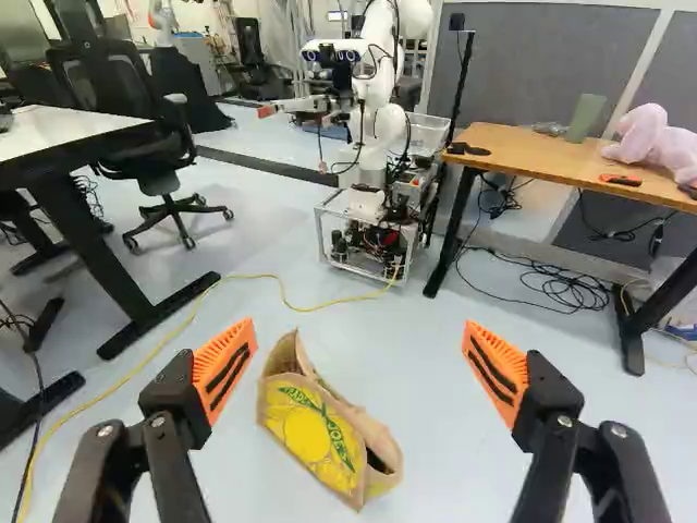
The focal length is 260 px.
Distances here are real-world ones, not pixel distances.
Query: Compute the norm of the vector from the spot at 331,440 to the spot at 321,283.
Result: 83.1 centimeters
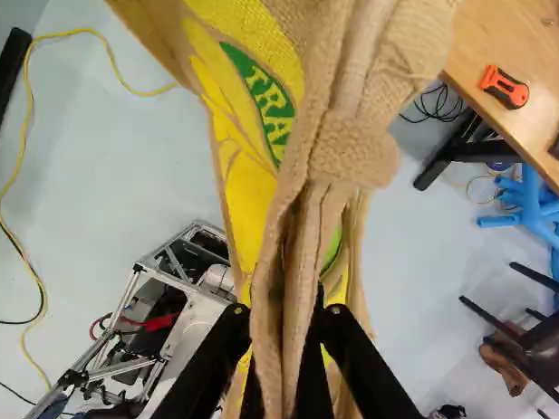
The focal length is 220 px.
Query: Compute the norm of the vector from the spot at 414,265 to the spot at 62,285.
Result: 203.5 centimeters
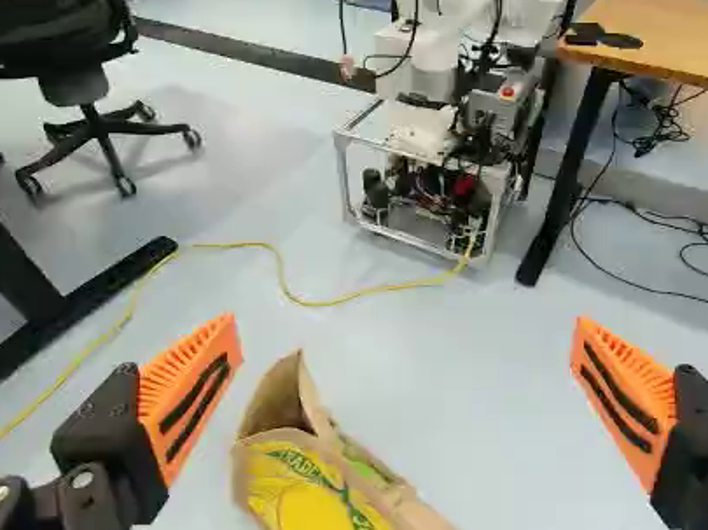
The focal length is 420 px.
Query: Compute the norm of the vector from the spot at 558,429 to the spot at 378,359.
Result: 47.0 centimeters
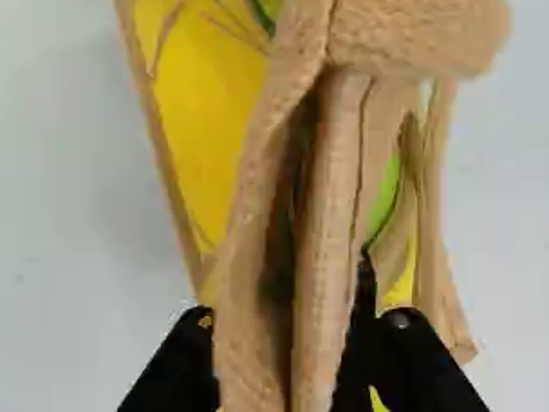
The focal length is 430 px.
Query: Compute the norm of the vector from the spot at 98,212 to the spot at 71,123.
Result: 9.9 centimeters
